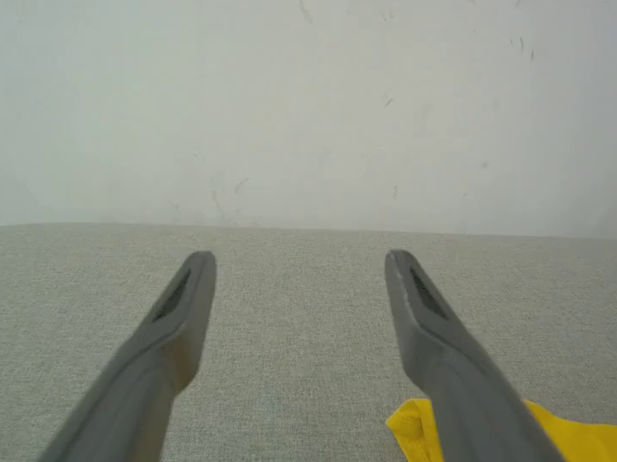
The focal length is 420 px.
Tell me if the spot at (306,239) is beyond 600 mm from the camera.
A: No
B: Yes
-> A
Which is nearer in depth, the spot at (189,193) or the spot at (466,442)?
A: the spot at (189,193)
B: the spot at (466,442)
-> B
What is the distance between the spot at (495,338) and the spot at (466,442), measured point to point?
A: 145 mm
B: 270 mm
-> B
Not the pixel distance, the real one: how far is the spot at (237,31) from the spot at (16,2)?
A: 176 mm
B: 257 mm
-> B
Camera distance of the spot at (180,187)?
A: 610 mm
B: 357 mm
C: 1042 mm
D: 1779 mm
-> A
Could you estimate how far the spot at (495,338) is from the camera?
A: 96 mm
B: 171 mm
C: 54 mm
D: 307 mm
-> D
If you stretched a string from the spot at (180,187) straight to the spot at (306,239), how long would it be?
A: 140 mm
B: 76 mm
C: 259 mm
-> C
